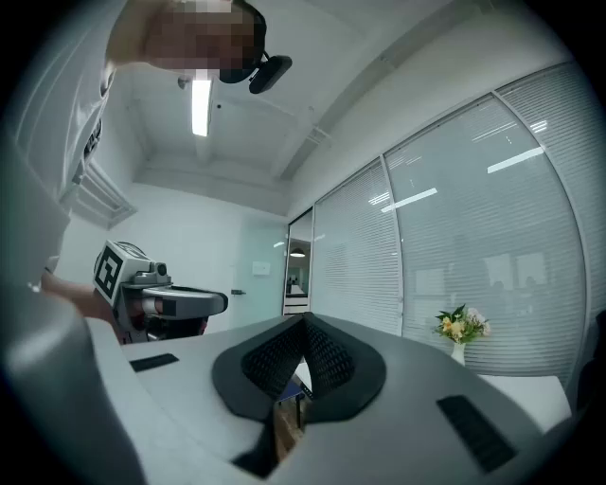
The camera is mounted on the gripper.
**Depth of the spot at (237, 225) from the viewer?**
2.29 m

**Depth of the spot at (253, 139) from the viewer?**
2.10 m

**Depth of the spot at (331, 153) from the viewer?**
1.76 m

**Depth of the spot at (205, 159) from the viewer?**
2.14 m

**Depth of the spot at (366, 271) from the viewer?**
1.07 m

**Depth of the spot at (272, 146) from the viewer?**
2.25 m

